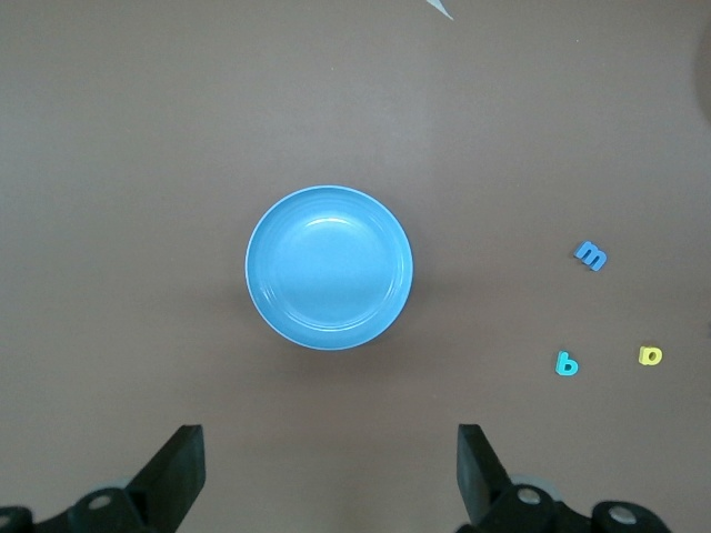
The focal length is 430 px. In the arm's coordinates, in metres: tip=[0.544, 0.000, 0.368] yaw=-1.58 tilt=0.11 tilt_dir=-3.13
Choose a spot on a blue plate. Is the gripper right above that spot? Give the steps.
Blue plate: at (329, 255)
Where the gripper would land: (349, 262)
Offset right in the picture: about -0.025 m
Offset up in the picture: about 0.008 m
Picture right, in the arm's axes = (cos(yaw), sin(yaw)) = (cos(-1.58), sin(-1.58)) = (-0.009, -1.000)
Picture up, in the arm's axes = (-sin(yaw), cos(yaw)) = (1.000, -0.009)
Move = offset right * picture right + offset up * picture up = -0.025 * (-0.009, -1.000) + 0.008 * (1.000, -0.009) = (0.008, 0.025) m
Target = tip + move = (0.544, 0.000) + (0.008, 0.025) = (0.552, 0.025) m
Distance to move = sqrt(0.008^2 + 0.025^2) = 0.026 m
Lined up (within 0.02 m)? 0.026 >= 0.02, so no
